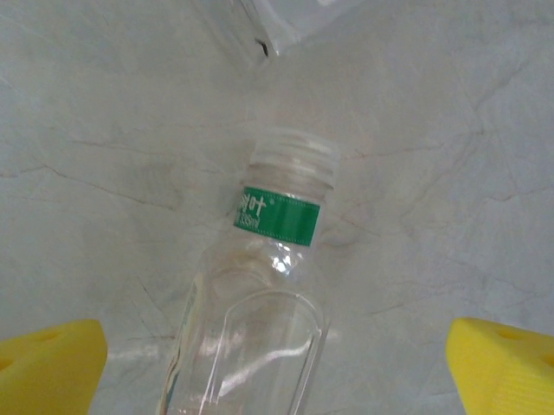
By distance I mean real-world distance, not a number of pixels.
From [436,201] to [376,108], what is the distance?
0.075 m

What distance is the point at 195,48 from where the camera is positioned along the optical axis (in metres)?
0.169

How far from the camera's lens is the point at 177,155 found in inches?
6.70

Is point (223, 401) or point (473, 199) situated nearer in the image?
point (223, 401)

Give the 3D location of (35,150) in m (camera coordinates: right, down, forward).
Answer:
(-0.106, -0.026, 0.151)

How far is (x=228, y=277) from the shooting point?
183mm

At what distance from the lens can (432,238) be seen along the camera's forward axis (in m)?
0.225

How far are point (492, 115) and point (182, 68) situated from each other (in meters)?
0.208

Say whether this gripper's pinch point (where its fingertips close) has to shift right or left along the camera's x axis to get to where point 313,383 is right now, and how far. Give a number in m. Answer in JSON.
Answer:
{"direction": "right", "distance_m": 0.024}

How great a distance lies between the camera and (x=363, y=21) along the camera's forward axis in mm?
197

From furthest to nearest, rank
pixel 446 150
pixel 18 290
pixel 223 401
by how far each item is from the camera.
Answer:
1. pixel 446 150
2. pixel 223 401
3. pixel 18 290

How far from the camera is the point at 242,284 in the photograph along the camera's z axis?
186mm

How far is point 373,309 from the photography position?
8.42 inches

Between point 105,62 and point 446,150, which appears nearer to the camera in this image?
point 105,62

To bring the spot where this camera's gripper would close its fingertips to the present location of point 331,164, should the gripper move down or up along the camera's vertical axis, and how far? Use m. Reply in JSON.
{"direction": "up", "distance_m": 0.055}

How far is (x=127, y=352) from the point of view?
0.556 ft

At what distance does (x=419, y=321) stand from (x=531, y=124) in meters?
0.166

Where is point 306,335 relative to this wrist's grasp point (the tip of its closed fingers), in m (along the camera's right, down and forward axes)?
(0.020, 0.039, 0.107)

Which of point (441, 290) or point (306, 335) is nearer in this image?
point (306, 335)

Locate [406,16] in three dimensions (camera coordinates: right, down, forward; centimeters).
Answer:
(8.2, -11.8, 20.6)

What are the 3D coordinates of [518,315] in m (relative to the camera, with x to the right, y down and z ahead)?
(0.187, 0.081, 0.256)

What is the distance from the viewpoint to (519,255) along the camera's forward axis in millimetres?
252

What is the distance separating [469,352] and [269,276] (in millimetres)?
118

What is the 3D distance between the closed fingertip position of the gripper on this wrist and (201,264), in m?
0.094

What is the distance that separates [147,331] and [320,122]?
0.146 meters

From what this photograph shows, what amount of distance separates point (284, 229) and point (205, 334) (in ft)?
0.270

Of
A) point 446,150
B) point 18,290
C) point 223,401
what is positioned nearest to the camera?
point 18,290
